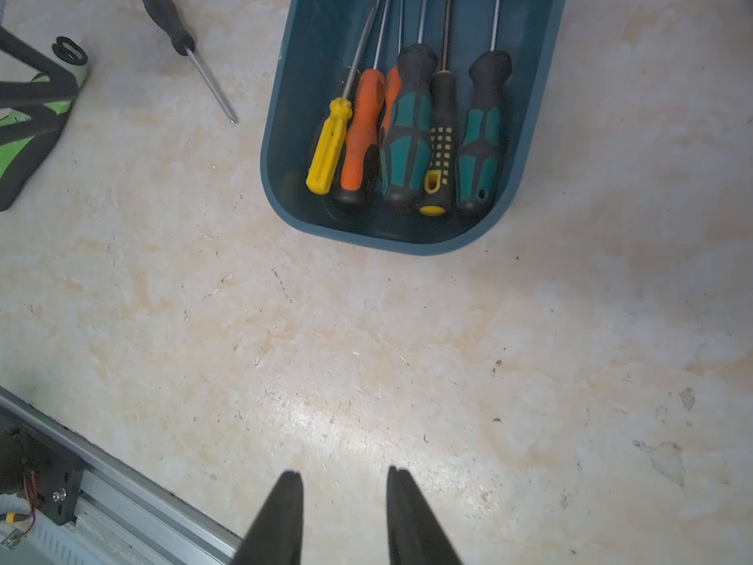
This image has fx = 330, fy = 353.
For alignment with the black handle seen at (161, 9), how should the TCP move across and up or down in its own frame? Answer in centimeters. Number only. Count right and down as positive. [-18.8, -16.9]
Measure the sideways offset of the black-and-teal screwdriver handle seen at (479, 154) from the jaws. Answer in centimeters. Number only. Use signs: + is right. 8.3
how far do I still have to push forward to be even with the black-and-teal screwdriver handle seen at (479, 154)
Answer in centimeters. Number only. 16.2
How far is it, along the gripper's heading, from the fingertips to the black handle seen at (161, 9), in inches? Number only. 13.8
